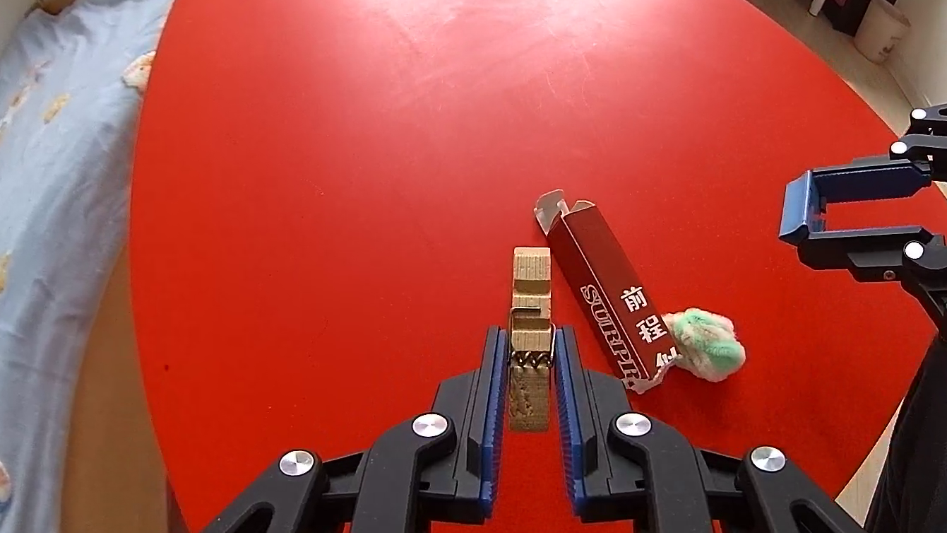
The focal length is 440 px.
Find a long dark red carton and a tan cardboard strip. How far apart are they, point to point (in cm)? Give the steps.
Long dark red carton: at (599, 294), depth ≈ 17.0 cm
Tan cardboard strip: at (530, 308), depth ≈ 12.6 cm
Gap across the image ≈ 2.7 cm
Depth gap = 17.0 - 12.6 = 4.4 cm
Distance = √(gap across the image² + depth gap²) = √(2.7² + 4.4²) = 5.2 cm
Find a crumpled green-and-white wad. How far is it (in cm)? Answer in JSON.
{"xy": [705, 343], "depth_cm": 15.5}
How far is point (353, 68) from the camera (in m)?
0.256
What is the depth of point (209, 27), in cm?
30.0
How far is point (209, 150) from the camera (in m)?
0.219
